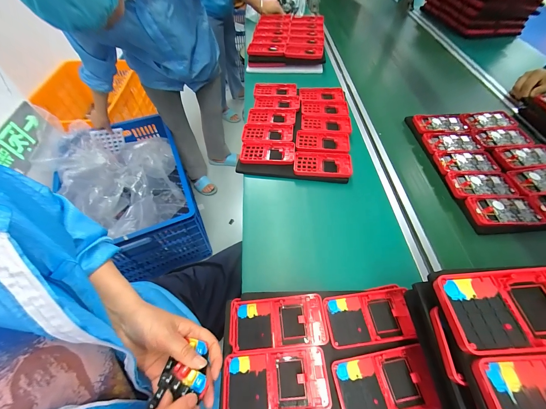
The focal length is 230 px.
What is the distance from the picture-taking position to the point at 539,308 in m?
0.21

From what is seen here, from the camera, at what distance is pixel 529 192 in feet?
1.60

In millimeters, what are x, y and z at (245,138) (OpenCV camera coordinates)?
(-67, -162, 573)

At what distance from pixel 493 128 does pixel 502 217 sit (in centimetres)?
31.0

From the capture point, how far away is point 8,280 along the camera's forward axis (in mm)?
170

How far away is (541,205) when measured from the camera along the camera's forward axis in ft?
1.53

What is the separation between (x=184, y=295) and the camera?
21.27 inches

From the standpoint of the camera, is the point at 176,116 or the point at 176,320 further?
the point at 176,116

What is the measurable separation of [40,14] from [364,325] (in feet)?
2.76

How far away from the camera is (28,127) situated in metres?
0.97

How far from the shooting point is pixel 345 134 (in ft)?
1.88

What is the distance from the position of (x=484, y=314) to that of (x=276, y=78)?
0.86 m

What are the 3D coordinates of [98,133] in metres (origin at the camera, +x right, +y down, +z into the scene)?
(-0.853, -0.349, 1.149)

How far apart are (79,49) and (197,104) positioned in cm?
48.9

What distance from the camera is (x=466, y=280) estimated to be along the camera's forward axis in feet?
0.71

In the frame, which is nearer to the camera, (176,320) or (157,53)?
(176,320)

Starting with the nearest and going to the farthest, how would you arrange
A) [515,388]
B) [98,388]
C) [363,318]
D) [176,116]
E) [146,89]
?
1. [515,388]
2. [98,388]
3. [363,318]
4. [146,89]
5. [176,116]

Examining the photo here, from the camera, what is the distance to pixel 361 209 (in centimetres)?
53.8

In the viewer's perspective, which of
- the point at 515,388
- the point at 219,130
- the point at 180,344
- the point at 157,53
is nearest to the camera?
the point at 515,388

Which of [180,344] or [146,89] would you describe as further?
[146,89]

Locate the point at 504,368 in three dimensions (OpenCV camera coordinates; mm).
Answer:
(177, 126, 179)

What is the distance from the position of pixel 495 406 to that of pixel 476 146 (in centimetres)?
60.0

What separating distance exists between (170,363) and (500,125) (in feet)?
2.95
